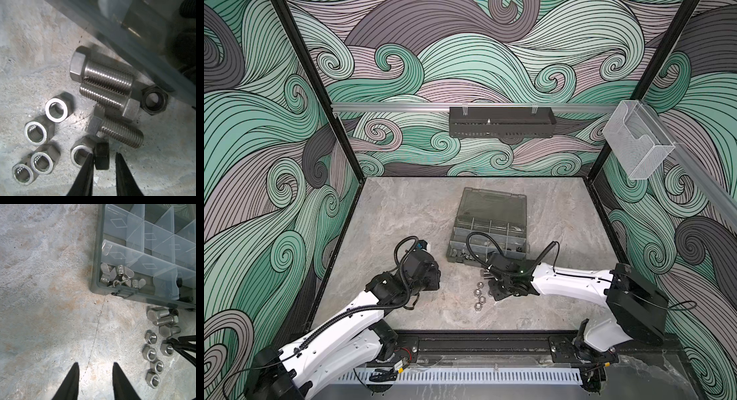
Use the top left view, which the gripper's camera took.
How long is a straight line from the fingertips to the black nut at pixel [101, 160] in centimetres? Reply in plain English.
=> The black nut at pixel [101, 160] is 0.2 centimeters away.
